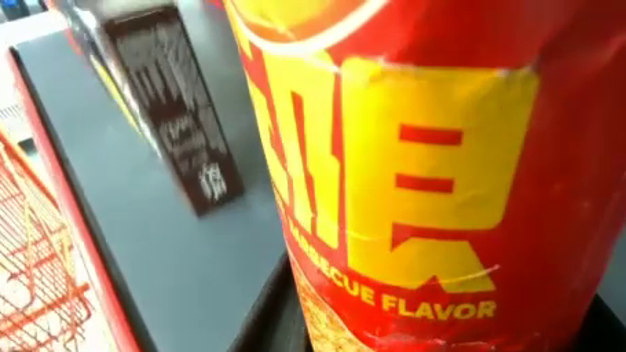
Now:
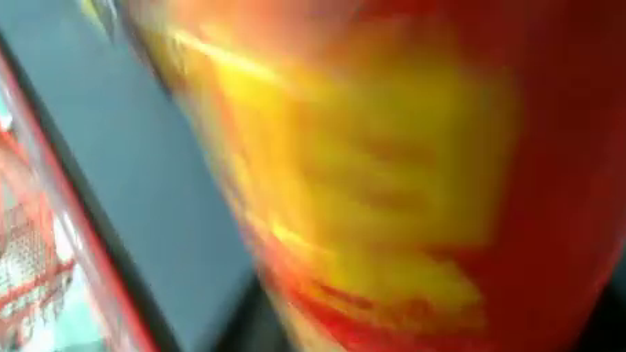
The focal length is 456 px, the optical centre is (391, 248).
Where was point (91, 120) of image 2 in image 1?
[131, 229]
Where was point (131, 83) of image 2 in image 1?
[164, 190]
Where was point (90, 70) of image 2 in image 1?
[128, 173]
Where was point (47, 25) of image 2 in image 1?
[91, 123]
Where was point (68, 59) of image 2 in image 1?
[109, 160]
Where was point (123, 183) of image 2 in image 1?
[161, 300]
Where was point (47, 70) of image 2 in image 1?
[91, 171]
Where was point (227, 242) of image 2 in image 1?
out of view
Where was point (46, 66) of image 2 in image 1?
[90, 166]
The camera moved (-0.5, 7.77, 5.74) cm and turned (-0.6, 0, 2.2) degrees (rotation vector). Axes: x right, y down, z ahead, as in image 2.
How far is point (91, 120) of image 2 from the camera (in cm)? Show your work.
Same point in image 1: (131, 229)
Lens distortion: small
With the camera's turn undone = (131, 229) rotated by (0.6, 0, -2.2) degrees = (130, 234)
Disparity in y = 234 - 120 = 114 px
Pixels from centre = 234 - 248 = -14 px
Depth = (focal length * move down - pixels from centre * move ahead) / disparity = (456 * 7.77 - (-14) * 5.74) / 114 = (3543.12 - (-80.36)) / 114 = 3623.48 / 114 = 31.8 cm
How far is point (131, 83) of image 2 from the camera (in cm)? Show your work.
Same point in image 1: (164, 190)
Lens distortion: small
With the camera's turn undone = (164, 190) rotated by (0.6, 0, -2.2) degrees = (162, 194)
Disparity in y = 194 - 83 = 111 px
Pixels from centre = 194 - 248 = -54 px
Depth = (focal length * move down - pixels from centre * move ahead) / disparity = (456 * 7.77 - (-54) * 5.74) / 111 = (3543.12 - (-309.96)) / 111 = 3853.08 / 111 = 34.7 cm
